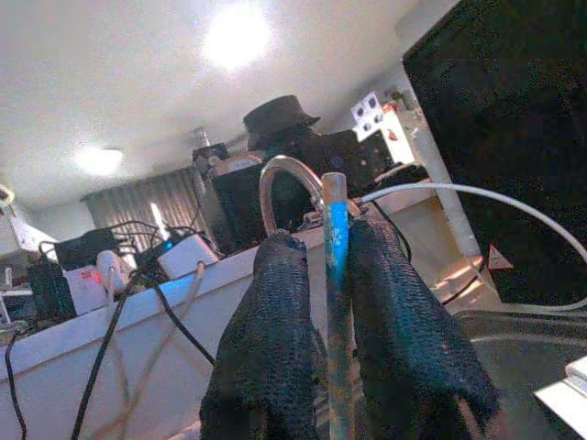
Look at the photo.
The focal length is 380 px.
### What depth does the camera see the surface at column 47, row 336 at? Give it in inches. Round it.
Roughly 17 inches from the viewpoint.

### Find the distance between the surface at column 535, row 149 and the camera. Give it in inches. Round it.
Estimated at 18 inches.

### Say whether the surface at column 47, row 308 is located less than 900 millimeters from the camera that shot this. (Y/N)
Y

